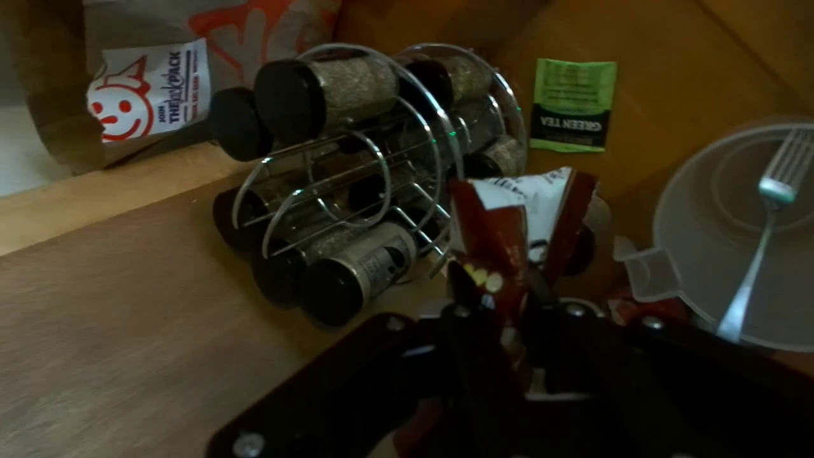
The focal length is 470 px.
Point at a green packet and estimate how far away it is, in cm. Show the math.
Location: (575, 84)
Edges: (567, 152), (577, 63)
Span in the image = √((577 - 567)² + (152 - 63)²) = 90 px
Physical span ≈ 7.5 cm
Distance = focal length × physical span / span in the image = 470 × 7.5 / 90 = 39.2 cm
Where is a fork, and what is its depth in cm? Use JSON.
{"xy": [781, 180], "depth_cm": 31.3}
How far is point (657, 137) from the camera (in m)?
0.378
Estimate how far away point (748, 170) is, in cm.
34.9
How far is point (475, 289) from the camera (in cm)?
13.9
